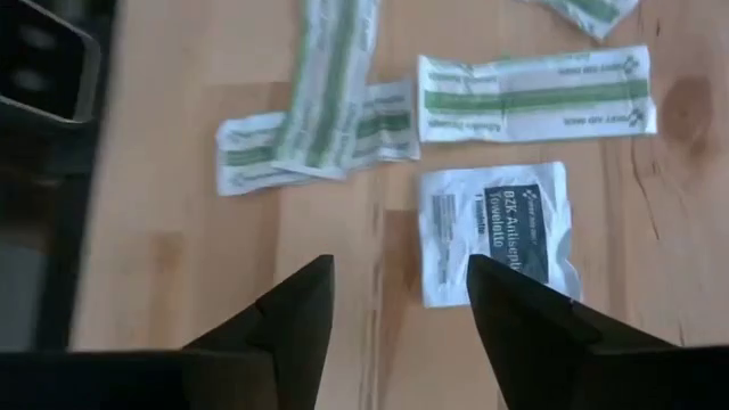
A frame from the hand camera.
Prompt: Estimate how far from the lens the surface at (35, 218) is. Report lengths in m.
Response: 0.178

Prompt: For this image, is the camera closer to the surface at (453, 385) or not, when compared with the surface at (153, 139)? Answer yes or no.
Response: yes

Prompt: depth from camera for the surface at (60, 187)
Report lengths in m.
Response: 0.178

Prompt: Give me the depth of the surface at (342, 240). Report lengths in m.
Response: 0.150

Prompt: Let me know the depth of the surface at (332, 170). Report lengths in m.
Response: 0.153

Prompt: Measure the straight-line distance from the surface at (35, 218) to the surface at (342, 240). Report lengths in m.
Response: 0.154

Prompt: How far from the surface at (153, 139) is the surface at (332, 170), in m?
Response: 0.090

